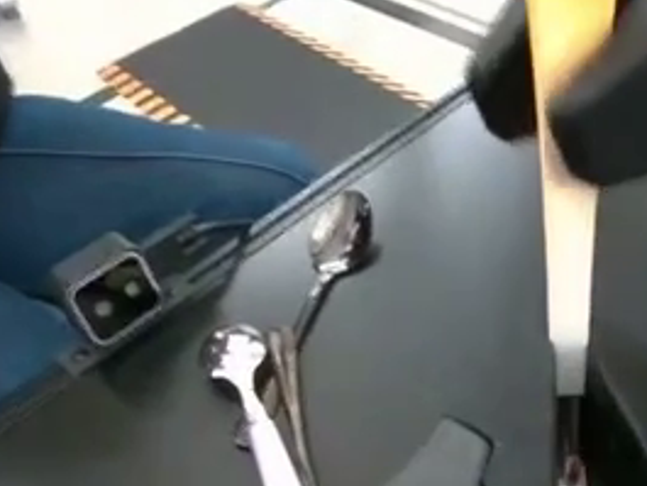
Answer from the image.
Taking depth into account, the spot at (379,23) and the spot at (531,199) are 1.954 m apart.
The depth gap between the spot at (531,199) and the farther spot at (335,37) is 1.820 m.
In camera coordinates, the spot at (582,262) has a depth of 0.088 m.
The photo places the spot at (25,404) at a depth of 0.463 m.
